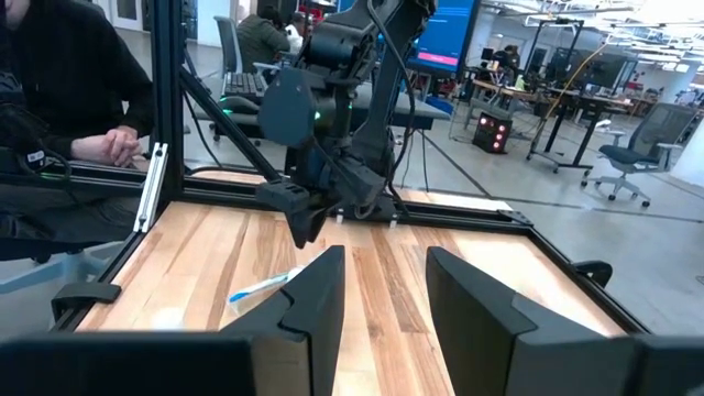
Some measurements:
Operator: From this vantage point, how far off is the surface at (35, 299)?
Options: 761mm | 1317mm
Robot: 1317mm
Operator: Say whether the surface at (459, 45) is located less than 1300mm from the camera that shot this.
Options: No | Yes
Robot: Yes
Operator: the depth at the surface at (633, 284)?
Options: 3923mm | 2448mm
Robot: 2448mm
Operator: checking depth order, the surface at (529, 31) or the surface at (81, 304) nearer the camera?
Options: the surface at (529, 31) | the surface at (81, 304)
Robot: the surface at (81, 304)
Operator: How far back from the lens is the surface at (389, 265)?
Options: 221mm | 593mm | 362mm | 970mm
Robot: 593mm
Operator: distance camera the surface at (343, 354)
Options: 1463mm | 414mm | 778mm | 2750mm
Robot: 414mm
